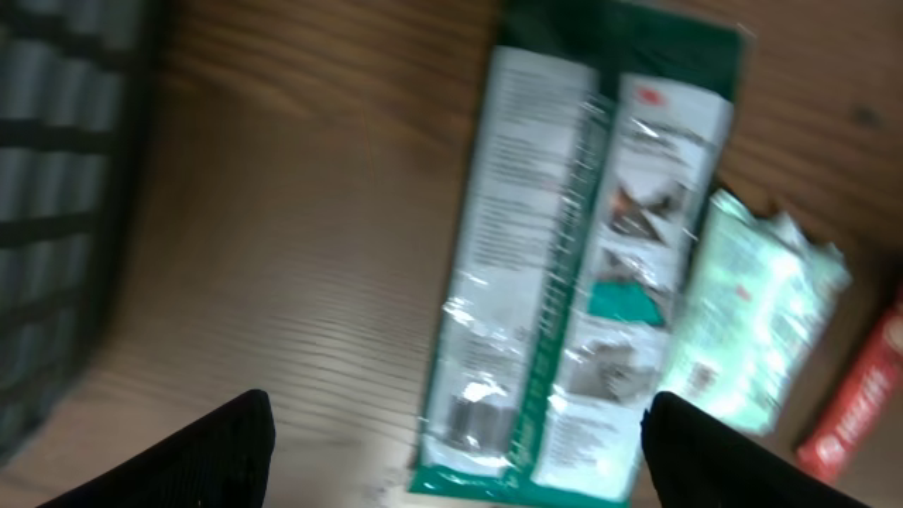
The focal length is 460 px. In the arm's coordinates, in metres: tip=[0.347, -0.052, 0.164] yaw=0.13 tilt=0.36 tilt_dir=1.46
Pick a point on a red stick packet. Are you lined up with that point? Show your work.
Red stick packet: at (872, 378)
Where the gripper would land: (426, 281)
Error right in the picture ≈ 0.278 m
Error up in the picture ≈ -0.062 m
Picture right, in the arm's axes = (cos(yaw), sin(yaw)) = (cos(0.13), sin(0.13)) = (0.992, 0.130)
Picture up, in the arm's axes = (-sin(yaw), cos(yaw)) = (-0.130, 0.992)
Move = error right * picture right + error up * picture up = 0.278 * (0.992, 0.130) + (-0.062) * (-0.130, 0.992) = (0.284, -0.025) m
Target = tip + move = (0.347, -0.052) + (0.284, -0.025) = (0.631, -0.077) m
Distance to move = sqrt(0.284^2 + (-0.025)^2) = 0.285 m
Lined up (within 0.02 m)? 0.285 >= 0.02, so no
